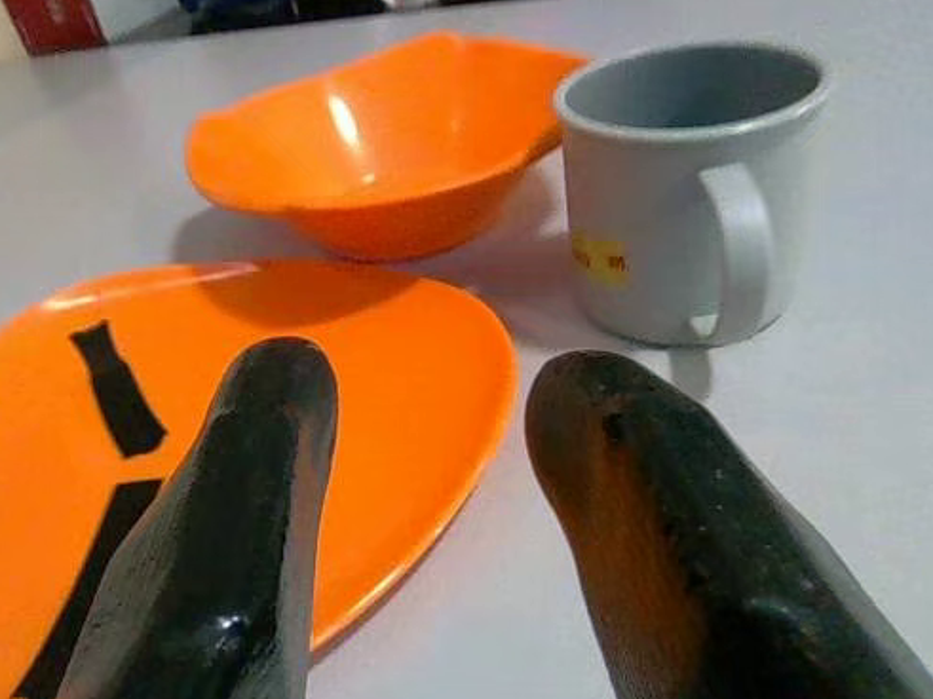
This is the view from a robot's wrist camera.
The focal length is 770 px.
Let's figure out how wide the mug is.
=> approximately 2.8 inches
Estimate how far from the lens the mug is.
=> approximately 8.8 inches
